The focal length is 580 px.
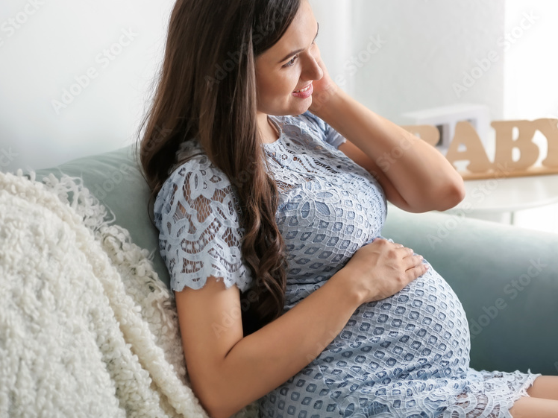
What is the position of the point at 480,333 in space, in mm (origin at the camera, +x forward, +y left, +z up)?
(1198, -416, -258)

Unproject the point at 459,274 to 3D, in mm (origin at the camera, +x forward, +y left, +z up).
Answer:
(1229, -383, -139)

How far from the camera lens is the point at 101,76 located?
3.99 ft

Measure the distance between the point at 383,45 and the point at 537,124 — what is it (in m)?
0.62

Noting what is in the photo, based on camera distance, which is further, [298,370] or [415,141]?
[415,141]

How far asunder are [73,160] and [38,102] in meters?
0.15

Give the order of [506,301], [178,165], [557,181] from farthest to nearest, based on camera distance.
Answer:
[557,181] > [506,301] > [178,165]

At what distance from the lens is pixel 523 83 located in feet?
6.56

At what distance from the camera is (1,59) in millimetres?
1014

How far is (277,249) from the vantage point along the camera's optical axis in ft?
3.06

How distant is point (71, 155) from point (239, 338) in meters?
0.55

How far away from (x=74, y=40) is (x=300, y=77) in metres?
0.46

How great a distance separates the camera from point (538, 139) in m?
2.11

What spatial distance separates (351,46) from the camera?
2.13 metres

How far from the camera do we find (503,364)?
1.18 metres

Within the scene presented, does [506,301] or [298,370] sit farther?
[506,301]

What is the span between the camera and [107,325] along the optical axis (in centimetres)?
80

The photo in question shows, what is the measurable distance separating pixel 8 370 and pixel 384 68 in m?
1.75

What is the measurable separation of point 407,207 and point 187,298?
1.86ft

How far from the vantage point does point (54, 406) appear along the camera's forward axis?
2.27 feet

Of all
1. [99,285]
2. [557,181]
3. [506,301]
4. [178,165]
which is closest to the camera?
[99,285]

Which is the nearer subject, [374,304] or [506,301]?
[374,304]

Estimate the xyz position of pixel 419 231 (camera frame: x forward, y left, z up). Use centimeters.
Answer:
(132, -32, -5)
